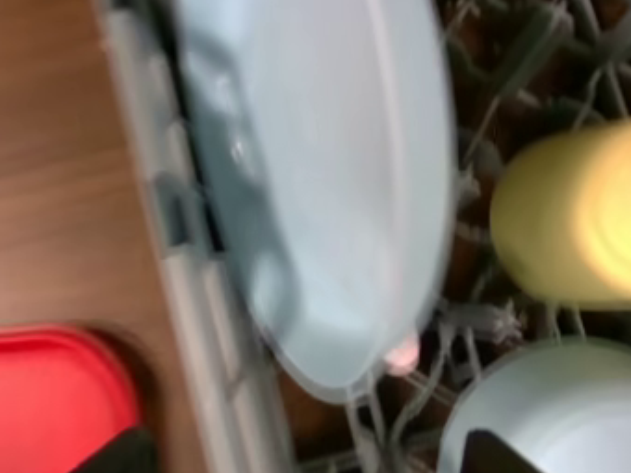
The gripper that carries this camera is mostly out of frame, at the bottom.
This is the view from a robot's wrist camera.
**Which side would I find the small yellow cup on relative to my fingers, left or right? Tell me briefly.**
For the small yellow cup, it's right.

**Ignoring left-right and up-down, how far ahead of the fingers along the tool axis is the small yellow cup? Tell me briefly.**
About 9.7 cm.

